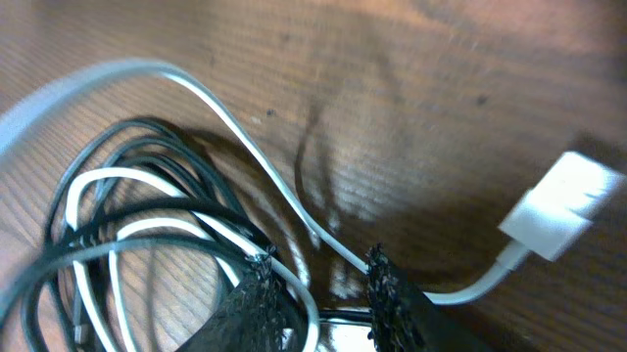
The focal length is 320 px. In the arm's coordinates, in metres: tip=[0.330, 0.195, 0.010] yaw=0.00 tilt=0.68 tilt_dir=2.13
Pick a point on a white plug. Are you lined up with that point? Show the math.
White plug: at (545, 223)
Going straight down, the gripper lands at: (333, 279)
Error right in the image ≈ 0.064 m
Error up in the image ≈ 0.021 m
Image right, in the arm's axes = (cos(yaw), sin(yaw)) = (cos(0.00), sin(0.00)) = (1.000, 0.000)
Image up, in the arm's axes = (-sin(yaw), cos(yaw)) = (0.000, 1.000)
Move = error right * image right + error up * image up = 0.064 * (1.000, 0.000) + 0.021 * (0.000, 1.000) = (0.064, 0.021) m
Goal = tip + move = (0.330, 0.195) + (0.064, 0.021) = (0.394, 0.216) m
Distance to move = sqrt(0.064^2 + 0.021^2) = 0.067 m
Lined up (within 0.02 m)? 0.067 >= 0.02, so no
